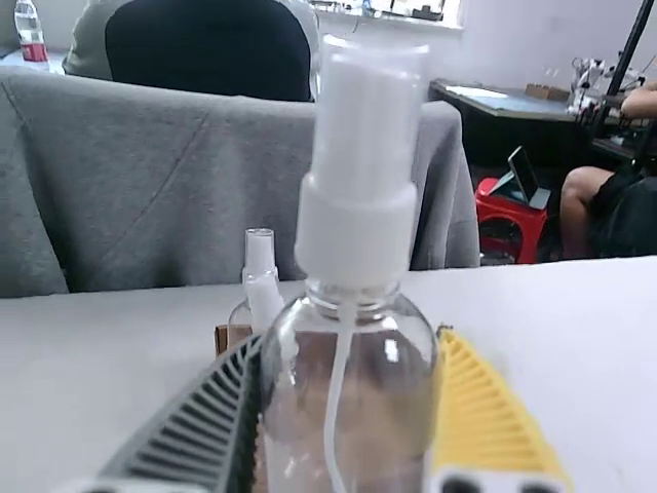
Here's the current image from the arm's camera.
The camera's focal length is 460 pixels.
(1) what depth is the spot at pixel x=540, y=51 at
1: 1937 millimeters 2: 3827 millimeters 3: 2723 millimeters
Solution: 3: 2723 millimeters
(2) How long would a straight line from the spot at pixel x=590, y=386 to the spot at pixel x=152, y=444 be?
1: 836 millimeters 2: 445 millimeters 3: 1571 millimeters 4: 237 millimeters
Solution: 2: 445 millimeters
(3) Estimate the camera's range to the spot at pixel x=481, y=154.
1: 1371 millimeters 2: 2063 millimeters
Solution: 2: 2063 millimeters
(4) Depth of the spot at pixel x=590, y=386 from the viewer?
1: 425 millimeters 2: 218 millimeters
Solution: 1: 425 millimeters
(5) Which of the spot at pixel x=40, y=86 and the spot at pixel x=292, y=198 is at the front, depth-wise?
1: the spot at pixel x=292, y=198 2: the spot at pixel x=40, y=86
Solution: 2: the spot at pixel x=40, y=86
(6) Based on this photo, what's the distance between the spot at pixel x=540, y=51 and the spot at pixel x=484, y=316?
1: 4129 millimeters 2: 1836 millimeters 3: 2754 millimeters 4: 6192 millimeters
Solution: 3: 2754 millimeters
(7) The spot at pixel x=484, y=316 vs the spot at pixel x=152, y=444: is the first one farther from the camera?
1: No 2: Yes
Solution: 2: Yes
